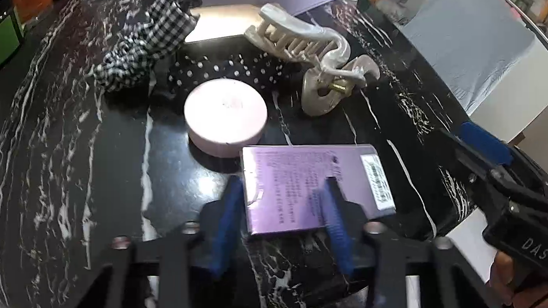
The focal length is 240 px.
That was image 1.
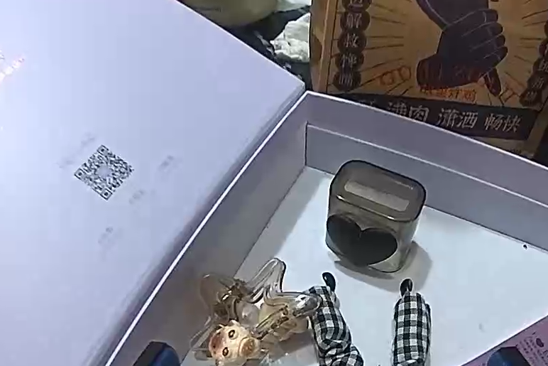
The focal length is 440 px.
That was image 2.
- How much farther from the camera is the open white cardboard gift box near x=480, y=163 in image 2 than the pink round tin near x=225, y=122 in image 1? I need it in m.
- 0.086 metres
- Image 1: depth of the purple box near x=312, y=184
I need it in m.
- 0.126 metres
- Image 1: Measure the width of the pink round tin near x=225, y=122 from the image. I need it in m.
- 0.048 metres
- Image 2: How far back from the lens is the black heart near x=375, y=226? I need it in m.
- 0.200 metres
